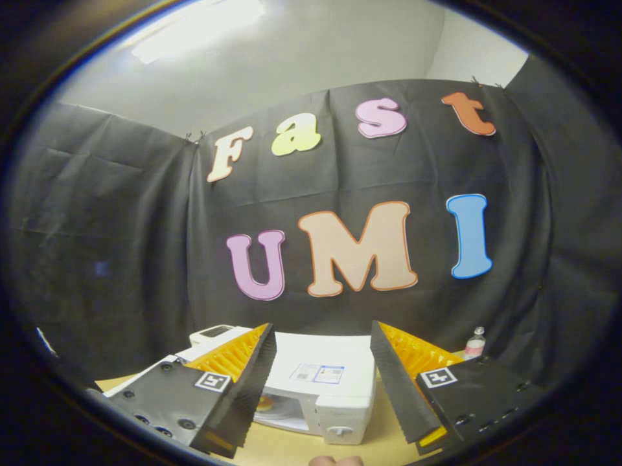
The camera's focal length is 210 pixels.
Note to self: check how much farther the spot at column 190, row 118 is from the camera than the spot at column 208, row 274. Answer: 0.225 m
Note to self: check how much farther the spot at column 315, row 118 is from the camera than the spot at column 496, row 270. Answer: 0.275 m
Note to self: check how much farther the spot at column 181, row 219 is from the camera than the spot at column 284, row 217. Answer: 0.212 m
